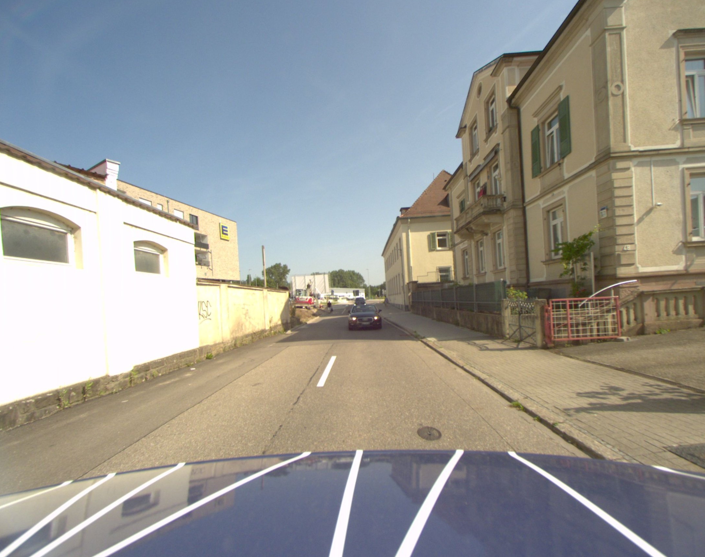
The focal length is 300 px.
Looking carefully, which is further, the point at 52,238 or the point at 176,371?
the point at 176,371

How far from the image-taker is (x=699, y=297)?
270 inches

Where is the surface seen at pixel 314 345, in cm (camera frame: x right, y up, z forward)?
(-149, -267, 1162)

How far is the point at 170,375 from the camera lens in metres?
7.41

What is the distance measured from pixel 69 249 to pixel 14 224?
32.1 inches

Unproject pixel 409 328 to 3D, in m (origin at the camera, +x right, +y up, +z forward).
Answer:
(2.95, -2.57, 14.91)

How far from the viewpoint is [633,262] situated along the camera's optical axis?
8.64 metres

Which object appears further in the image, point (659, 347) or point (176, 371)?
point (176, 371)

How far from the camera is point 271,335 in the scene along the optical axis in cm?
1534

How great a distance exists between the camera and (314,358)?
889cm

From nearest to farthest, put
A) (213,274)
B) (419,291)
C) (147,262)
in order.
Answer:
(147,262)
(419,291)
(213,274)

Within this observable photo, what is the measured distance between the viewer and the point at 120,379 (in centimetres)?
594

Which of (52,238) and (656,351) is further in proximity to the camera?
(656,351)

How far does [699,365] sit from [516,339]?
12.5ft

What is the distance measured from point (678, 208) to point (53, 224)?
49.8 feet

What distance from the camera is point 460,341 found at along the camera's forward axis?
32.1 feet

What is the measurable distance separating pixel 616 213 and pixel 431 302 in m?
10.9

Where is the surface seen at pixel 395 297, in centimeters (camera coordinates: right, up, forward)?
(587, -267, 3997)

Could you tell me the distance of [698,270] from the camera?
8624 mm

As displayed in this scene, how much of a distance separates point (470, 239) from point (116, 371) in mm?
18624

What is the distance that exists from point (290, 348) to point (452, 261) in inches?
878

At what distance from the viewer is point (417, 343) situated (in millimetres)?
10529

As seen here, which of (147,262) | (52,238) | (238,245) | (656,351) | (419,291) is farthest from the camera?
(238,245)
